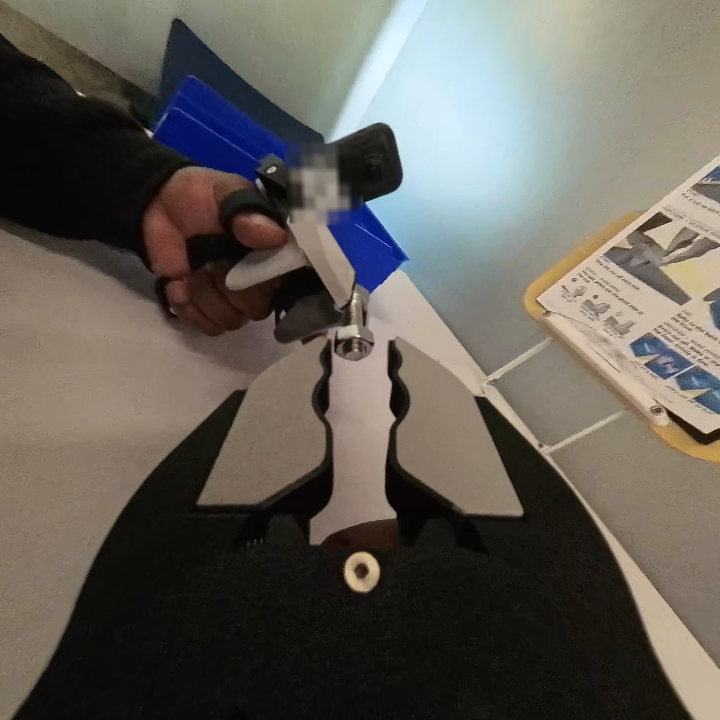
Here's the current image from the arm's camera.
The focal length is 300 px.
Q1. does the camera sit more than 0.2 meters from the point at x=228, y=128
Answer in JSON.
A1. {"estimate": true}

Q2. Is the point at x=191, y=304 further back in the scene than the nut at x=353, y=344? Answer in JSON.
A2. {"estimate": true}

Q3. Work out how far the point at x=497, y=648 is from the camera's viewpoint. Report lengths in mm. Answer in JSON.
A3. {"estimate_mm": 41}

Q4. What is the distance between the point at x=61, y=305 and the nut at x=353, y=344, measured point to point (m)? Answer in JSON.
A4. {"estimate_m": 0.180}

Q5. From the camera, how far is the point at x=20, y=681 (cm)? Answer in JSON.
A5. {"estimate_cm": 9.1}

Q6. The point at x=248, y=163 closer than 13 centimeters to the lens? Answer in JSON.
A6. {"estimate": false}

